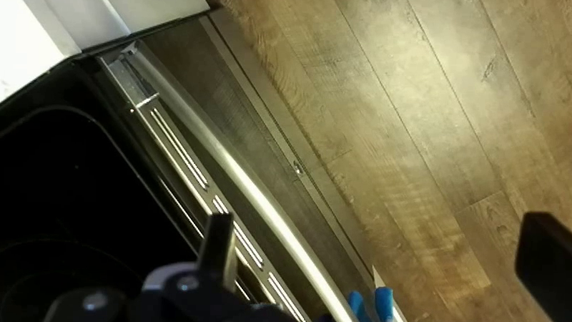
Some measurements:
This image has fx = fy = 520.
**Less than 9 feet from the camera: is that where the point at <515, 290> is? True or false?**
true

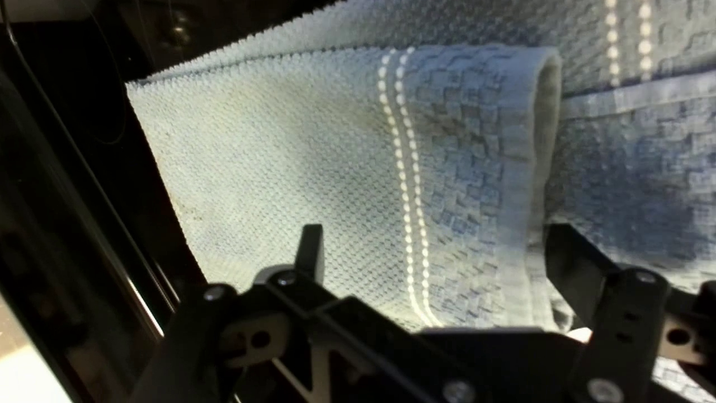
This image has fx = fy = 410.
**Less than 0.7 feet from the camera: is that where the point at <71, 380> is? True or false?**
false

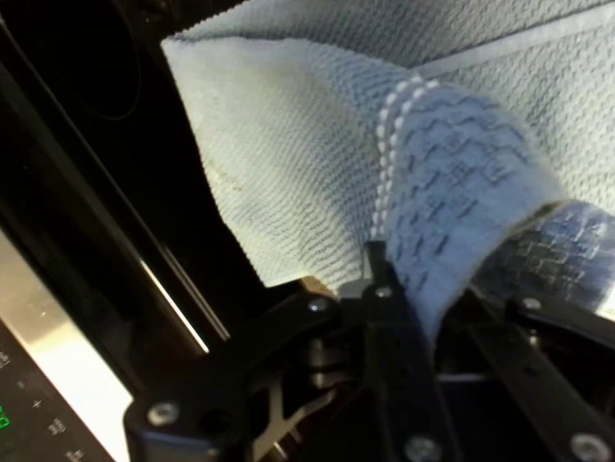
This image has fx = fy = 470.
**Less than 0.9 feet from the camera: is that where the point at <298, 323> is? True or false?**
true

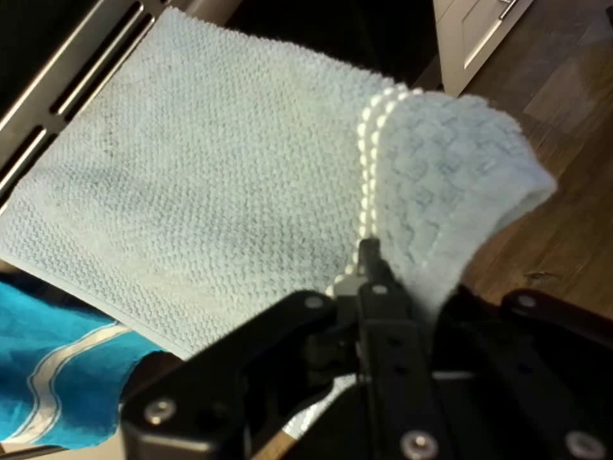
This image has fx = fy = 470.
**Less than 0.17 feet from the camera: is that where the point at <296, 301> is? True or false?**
false

